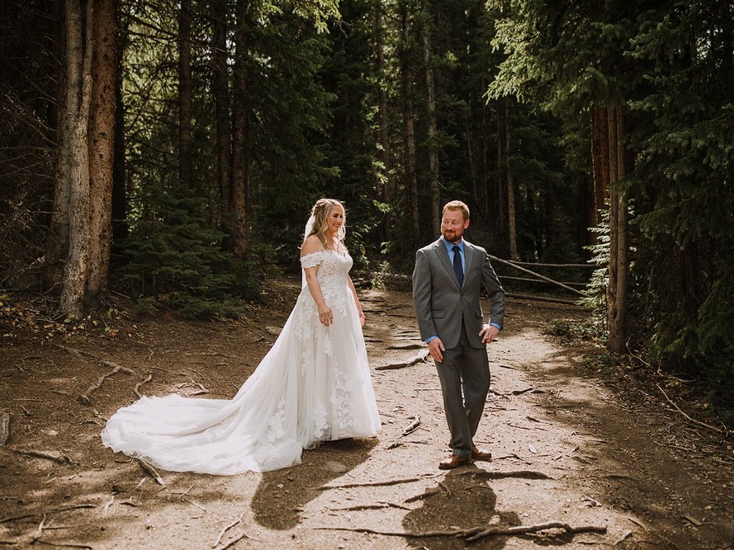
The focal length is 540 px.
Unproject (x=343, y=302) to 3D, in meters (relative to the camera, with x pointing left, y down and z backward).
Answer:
(0.25, 0.29, -5.84)

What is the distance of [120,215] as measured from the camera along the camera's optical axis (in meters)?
12.1

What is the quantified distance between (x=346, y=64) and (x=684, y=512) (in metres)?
18.8

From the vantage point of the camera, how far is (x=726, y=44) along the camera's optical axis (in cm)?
569

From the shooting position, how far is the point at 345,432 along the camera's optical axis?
545 centimetres

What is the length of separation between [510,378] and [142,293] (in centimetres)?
688

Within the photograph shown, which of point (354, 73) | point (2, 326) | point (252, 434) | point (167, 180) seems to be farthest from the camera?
point (354, 73)

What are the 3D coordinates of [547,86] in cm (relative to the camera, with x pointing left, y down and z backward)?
(-337, -351, -1003)

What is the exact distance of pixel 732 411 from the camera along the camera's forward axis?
557 centimetres

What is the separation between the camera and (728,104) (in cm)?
514

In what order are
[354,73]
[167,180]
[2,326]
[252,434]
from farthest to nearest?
1. [354,73]
2. [167,180]
3. [2,326]
4. [252,434]

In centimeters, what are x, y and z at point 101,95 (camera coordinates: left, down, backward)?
(451, -305, -922)

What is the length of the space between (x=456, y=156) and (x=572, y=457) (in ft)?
78.3

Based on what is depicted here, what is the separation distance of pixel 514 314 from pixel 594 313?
15.0 ft

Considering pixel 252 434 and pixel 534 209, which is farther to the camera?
pixel 534 209

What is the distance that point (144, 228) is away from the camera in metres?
10.6

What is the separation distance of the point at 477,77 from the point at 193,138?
14.0 metres

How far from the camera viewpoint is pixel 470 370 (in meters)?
4.91

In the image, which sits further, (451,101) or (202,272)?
(451,101)

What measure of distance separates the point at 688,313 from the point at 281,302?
9.52 meters

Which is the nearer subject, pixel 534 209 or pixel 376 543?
pixel 376 543

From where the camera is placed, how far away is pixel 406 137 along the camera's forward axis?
21.2m

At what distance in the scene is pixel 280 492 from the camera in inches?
174
